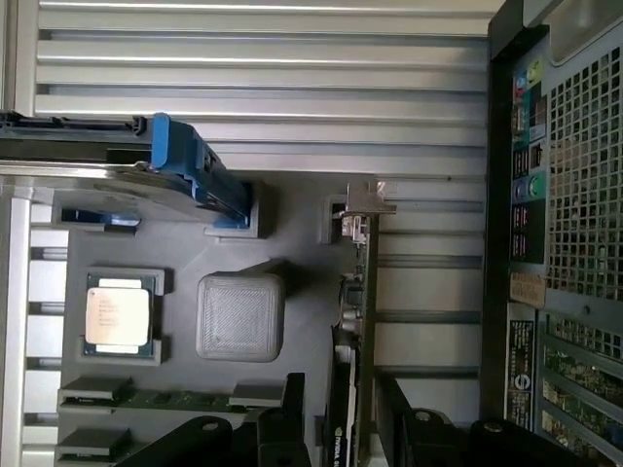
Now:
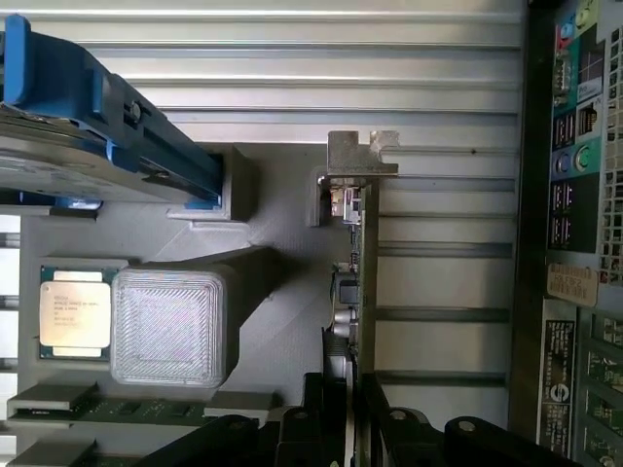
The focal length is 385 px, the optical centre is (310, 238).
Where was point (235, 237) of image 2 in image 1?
[256, 251]
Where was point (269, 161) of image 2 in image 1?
[284, 186]
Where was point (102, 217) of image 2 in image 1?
[140, 232]
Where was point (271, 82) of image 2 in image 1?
[282, 120]
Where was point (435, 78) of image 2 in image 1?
[419, 119]
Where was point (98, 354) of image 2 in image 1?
[136, 351]
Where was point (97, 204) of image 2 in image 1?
[137, 222]
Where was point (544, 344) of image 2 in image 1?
[509, 341]
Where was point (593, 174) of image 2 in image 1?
[541, 200]
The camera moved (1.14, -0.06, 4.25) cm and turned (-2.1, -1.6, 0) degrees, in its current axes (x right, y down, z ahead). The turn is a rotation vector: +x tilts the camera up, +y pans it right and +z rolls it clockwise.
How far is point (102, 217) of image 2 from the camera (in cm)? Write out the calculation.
Same point in image 1: (140, 232)
Lens distortion: small
With the camera's turn undone = (140, 232) rotated by (2.1, 1.6, 0) degrees = (152, 218)
Disparity in x = 152 - 102 = 50 px
Pixels from centre = 152 - 310 = -158 px
Depth = (focal length · move right - pixels from centre · move ahead) / disparity = (385 · 1.14 - (-158) · 4.25) / 50 = (438.9 - (-671.5)) / 50 = 1110.4 / 50 = 22.2 cm
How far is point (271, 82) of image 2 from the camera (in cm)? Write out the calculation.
Same point in image 1: (282, 120)
Lens distortion: small
With the camera's turn undone = (282, 120) rotated by (2.1, 1.6, 0) degrees = (293, 105)
Disparity in y = 105 - 82 = 23 px
Pixels from centre = 105 - 238 = -133 px
Depth = (focal length · move down - pixels from centre · move ahead) / disparity = (385 · (-0.06) - (-133) · 4.25) / 23 = (-23.1 - (-565.25)) / 23 = 542.15 / 23 = 23.6 cm
